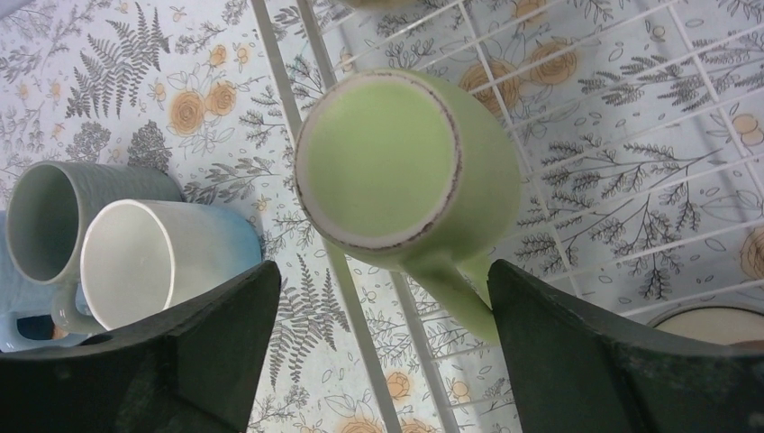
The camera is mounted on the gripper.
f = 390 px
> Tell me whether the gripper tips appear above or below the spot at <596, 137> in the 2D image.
below
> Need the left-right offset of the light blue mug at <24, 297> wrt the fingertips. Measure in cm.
left by 29.8 centimeters
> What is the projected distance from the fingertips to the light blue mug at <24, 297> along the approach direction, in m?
0.074 meters
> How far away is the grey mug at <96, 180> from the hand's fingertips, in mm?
254 millimeters
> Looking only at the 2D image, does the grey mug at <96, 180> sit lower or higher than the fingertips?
higher
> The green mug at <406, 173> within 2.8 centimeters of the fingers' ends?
no
